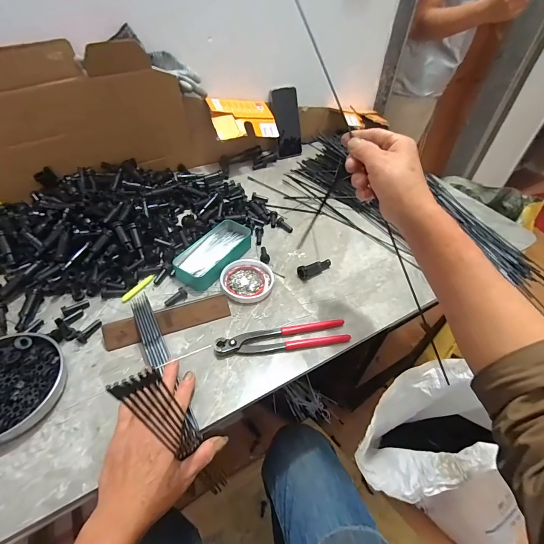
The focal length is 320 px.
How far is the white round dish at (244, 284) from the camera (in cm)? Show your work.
Edges: (219, 281), (274, 281)
Real span ~ 9.4 cm
Span in pixels = 274 - 219 = 55 px
Depth = focal length * real span / span in pixels = 320 * 9.4 / 55 = 54.7 cm
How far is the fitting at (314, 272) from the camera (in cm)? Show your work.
Edges: (297, 273), (331, 264)
Real span ~ 6.3 cm
Span in pixels = sqrt((331 - 297)**2 + (273 - 264)**2) = 35 px
Depth = focal length * real span / span in pixels = 320 * 6.3 / 35 = 57.6 cm
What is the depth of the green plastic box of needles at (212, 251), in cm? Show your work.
Edges: (181, 283), (244, 225)
Real span ~ 15.2 cm
Span in pixels = sqrt((244 - 181)**2 + (283 - 225)**2) = 86 px
Depth = focal length * real span / span in pixels = 320 * 15.2 / 86 = 56.6 cm
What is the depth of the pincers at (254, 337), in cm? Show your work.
Edges: (214, 353), (347, 334)
Real span ~ 19.7 cm
Span in pixels = sqrt((347 - 214)**2 + (353 - 334)**2) = 134 px
Depth = focal length * real span / span in pixels = 320 * 19.7 / 134 = 47.0 cm
